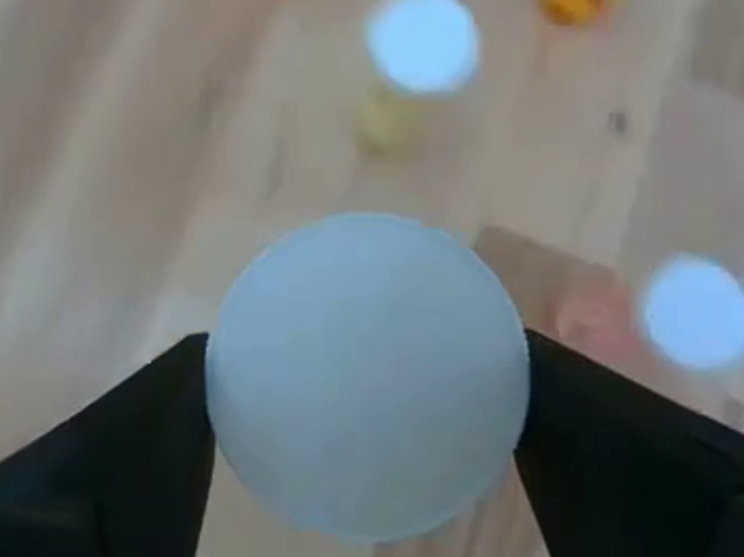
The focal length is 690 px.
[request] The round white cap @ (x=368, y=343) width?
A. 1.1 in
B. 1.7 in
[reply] B
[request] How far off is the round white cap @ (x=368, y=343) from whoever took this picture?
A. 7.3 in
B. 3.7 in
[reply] B
